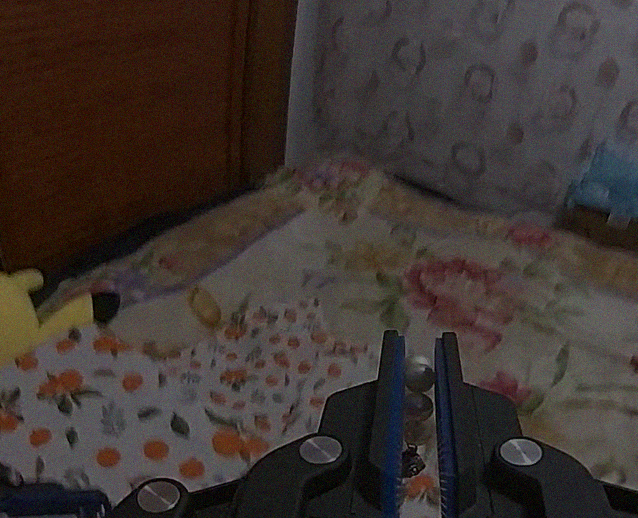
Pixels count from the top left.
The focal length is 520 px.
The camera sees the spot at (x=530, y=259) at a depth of 118 cm.
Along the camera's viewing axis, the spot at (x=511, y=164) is 192 cm out.
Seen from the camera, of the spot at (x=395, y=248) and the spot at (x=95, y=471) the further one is the spot at (x=395, y=248).
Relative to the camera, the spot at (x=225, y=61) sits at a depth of 123 cm.
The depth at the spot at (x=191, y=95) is 119 cm.
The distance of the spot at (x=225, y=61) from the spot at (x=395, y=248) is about 63 cm.
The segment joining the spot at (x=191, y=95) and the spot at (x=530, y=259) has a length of 91 cm.
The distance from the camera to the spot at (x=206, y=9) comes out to 111 cm.
